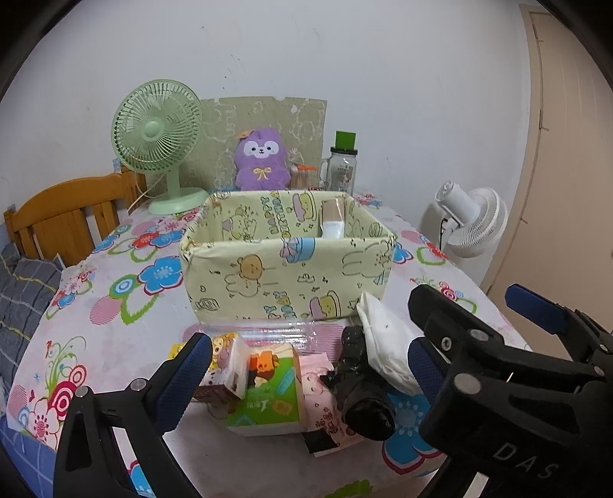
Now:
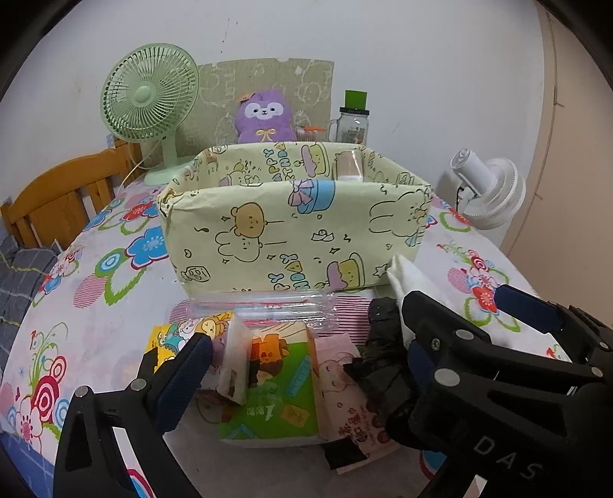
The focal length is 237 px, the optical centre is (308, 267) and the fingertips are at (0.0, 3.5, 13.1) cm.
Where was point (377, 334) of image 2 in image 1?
[347, 354]
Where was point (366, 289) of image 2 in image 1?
[342, 319]
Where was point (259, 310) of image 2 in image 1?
[257, 333]
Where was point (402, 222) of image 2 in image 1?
[369, 266]
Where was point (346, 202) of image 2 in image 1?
[324, 253]
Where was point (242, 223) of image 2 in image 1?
[246, 269]
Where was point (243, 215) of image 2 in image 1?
[247, 263]
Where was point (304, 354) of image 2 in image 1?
[290, 365]
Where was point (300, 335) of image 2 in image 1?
[288, 352]
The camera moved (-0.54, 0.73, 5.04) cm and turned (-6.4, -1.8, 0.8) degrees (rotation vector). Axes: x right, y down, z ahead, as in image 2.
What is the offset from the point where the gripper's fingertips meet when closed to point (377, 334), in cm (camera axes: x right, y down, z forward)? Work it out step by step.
Match in image 1: (347, 354)
Lens distortion: too large to triangulate
Estimated depth ~ 12.9 cm
Right of the camera ~ 4.0 cm
Down from the camera ~ 3.9 cm
Offset = (right, down, depth) - fingertips = (4.0, 3.9, 12.9) - (0.0, 3.5, 13.1) = (4.0, 0.4, -0.2) cm
Would closing now pinch that exact spot? maybe
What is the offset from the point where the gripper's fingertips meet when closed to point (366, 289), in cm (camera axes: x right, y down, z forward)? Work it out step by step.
Match in image 1: (342, 319)
Lens distortion: small
With the camera's turn undone = (342, 319) rotated by (6.4, 1.8, -0.8) degrees = (349, 291)
Parallax in x = 349 - 366 = -17 px
Pixels from centre = 349 - 308 = 41 px
Depth = (focal length * move right - pixels from centre * move ahead) / parallax = (237 * (-0.54) - 41 * 5.04) / (-17) = (-127.98 - 206.64) / (-17) = -334.62 / (-17) = 19.7 cm
Right of the camera = (x - centre x) * depth / focal length = (366 - 308) * 19.7 / 237 = 4.8 cm
Down from the camera = (y - centre y) * depth / focal length = (289 - 267) * 19.7 / 237 = 1.8 cm
Offset = (right, down, depth) - fingertips = (4.8, 1.8, 19.7) - (0.0, 3.5, 13.1) = (4.8, -1.7, 6.6) cm
Would closing now pinch that exact spot? no
